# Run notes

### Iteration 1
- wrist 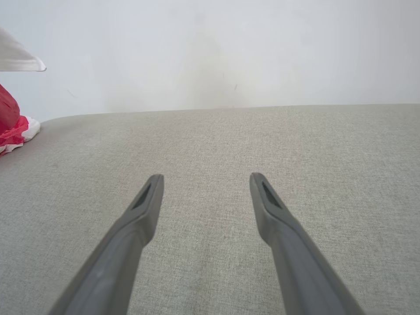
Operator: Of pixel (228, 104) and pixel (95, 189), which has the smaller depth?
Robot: pixel (95, 189)

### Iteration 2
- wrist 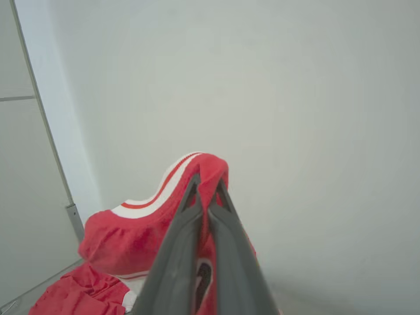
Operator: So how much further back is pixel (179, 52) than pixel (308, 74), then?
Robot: 0.115 meters
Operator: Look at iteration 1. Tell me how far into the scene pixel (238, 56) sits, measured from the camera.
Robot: 0.574 meters

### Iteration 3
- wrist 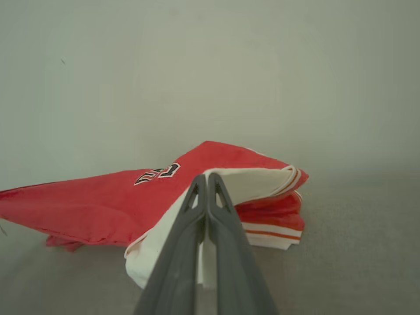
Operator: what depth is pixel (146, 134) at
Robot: 0.490 meters
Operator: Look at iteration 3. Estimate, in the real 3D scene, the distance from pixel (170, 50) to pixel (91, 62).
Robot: 0.169 meters
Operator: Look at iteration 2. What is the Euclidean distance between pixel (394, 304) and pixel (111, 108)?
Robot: 0.927 meters
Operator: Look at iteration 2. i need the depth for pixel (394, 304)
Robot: 0.413 meters
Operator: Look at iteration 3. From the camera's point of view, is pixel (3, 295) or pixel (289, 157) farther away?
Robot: pixel (289, 157)
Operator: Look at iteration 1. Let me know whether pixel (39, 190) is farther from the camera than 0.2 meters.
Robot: yes
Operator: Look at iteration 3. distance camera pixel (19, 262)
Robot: 0.335 meters
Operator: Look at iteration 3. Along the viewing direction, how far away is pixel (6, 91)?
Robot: 0.515 meters
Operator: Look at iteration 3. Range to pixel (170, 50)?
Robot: 0.378 meters
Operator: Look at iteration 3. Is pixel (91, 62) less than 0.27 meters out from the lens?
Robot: no
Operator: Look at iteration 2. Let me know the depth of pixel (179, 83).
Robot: 0.559 meters
